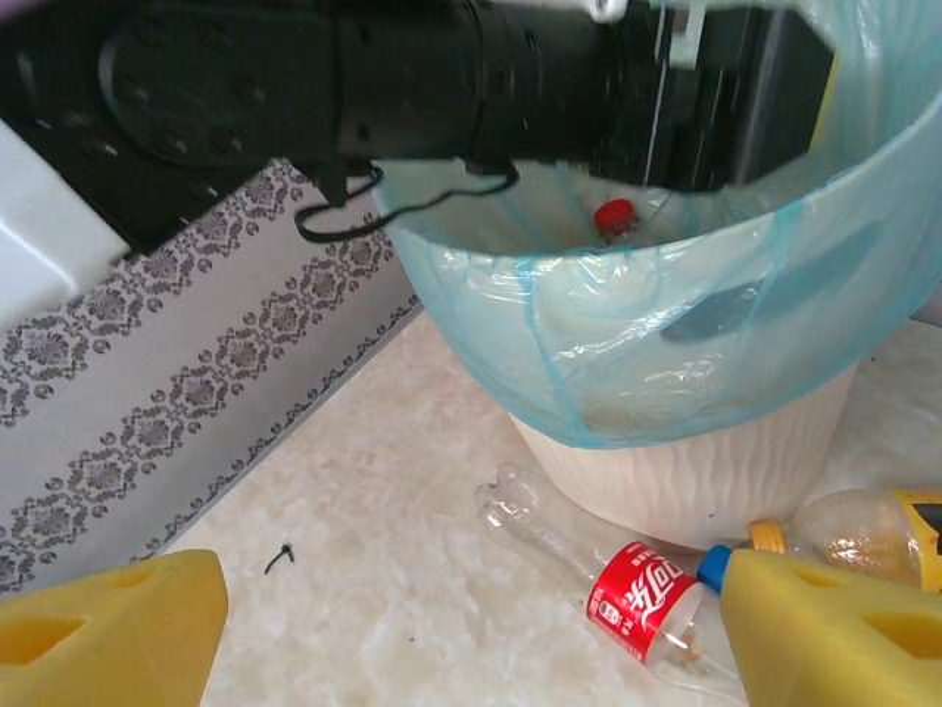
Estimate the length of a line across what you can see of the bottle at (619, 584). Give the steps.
Physical size ≈ 5.9 cm
Edges: (591, 621), (648, 548)
Apparent size = √((648 − 591)² + (621 − 548)²) = 93 px
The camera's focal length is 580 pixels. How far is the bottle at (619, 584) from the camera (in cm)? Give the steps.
Depth = focal length × physical size / apparent size = 580 × 5.9 / 93 = 36.8 cm
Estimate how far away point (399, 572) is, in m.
0.477
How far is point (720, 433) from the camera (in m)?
0.278
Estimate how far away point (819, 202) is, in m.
0.181
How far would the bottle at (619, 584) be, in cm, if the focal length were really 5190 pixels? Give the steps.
Depth = focal length × physical size / apparent size = 5190 × 5.9 / 93 = 329.3 cm
